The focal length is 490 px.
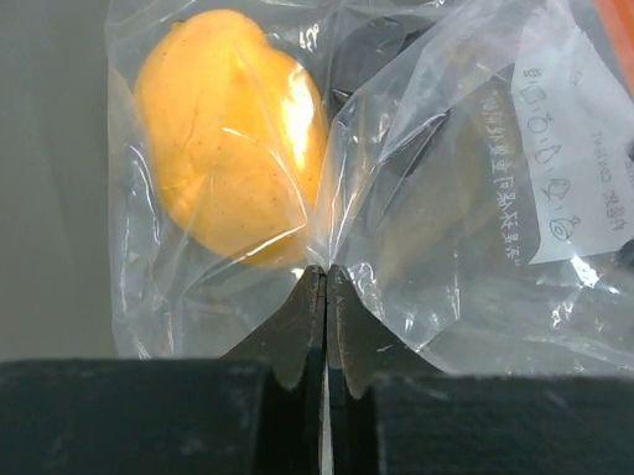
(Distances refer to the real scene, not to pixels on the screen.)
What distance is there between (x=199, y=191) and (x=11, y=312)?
0.09 metres

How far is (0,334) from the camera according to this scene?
0.588 feet

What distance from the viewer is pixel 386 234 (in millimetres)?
216

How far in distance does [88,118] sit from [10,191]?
0.04 metres

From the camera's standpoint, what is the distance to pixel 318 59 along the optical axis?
0.21 meters

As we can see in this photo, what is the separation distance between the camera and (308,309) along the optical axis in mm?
107

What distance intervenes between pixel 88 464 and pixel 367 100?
18.6 centimetres

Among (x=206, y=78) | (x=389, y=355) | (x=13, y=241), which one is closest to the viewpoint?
(x=389, y=355)

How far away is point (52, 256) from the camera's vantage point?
0.18 metres

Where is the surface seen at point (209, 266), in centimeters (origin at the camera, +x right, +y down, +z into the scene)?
(-3.8, 1.0, 17.3)

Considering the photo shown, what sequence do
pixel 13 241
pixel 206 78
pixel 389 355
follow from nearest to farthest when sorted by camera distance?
pixel 389 355 → pixel 206 78 → pixel 13 241

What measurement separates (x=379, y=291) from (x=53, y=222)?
0.444ft

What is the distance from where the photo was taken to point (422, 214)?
218 mm

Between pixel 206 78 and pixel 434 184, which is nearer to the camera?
pixel 206 78

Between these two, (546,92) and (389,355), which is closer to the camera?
(389,355)

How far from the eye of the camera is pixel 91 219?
18.9 cm

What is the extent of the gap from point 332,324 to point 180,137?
0.09m

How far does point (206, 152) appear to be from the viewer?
0.15 meters

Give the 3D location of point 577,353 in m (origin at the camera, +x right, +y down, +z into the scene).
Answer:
(0.116, 0.052, 0.215)

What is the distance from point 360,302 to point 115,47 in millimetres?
152

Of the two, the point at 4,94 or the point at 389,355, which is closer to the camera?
the point at 389,355

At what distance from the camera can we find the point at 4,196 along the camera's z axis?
0.593 feet

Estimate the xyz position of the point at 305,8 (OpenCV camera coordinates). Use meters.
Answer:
(-0.005, -0.105, 0.215)
